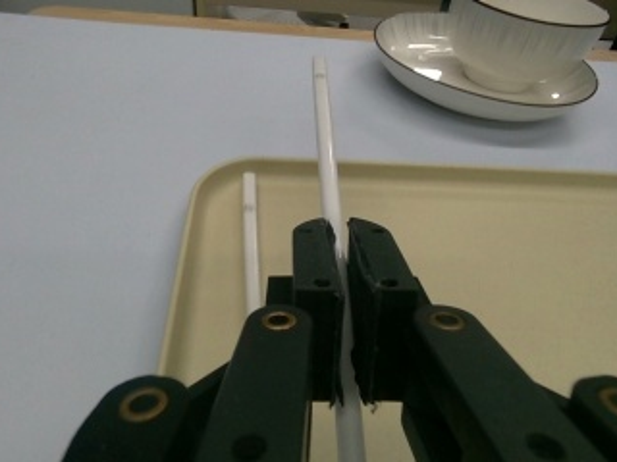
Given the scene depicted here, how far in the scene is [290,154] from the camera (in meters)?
0.268

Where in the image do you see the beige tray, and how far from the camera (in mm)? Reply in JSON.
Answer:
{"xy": [562, 289], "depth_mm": 207}

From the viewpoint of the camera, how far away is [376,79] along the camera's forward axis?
1.181 feet

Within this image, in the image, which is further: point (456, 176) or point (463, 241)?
point (456, 176)

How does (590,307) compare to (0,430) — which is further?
(590,307)

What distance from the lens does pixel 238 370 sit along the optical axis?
0.058 meters

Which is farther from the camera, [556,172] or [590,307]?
[556,172]

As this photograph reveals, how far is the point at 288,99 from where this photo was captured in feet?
1.051

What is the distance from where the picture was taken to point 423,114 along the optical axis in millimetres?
324

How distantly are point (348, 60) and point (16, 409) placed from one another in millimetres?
353

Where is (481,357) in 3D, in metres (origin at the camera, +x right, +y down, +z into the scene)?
(0.026, 0.019, 0.063)

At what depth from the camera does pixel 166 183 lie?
234 millimetres

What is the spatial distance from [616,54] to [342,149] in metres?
0.436

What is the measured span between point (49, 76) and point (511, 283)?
34.2 cm

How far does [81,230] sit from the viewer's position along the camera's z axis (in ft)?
0.663

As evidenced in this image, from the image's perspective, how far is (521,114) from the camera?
0.294 metres

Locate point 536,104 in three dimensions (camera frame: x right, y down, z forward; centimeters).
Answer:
(15.5, -8.6, 28.8)

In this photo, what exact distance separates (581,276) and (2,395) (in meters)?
0.259
